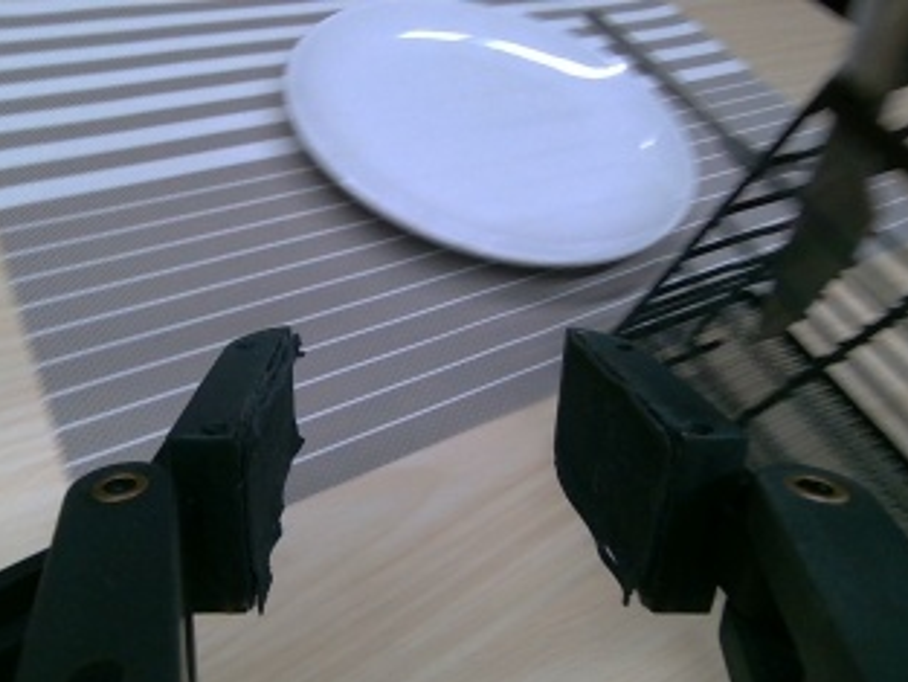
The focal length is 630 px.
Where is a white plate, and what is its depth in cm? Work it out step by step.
Position in the image: (494, 134)
Edge pixels: (288, 66), (692, 201)
Span in pixels = sqrt((692 - 288)^2 + (201 - 66)^2) = 426 px
Real span: about 19.8 cm
Depth = focal length * real span / span in pixels = 630 * 19.8 / 426 = 29.3 cm
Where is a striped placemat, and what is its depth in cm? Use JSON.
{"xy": [184, 239], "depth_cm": 24.6}
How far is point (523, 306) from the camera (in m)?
0.256
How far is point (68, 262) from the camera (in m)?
0.231
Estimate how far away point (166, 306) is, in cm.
22.7
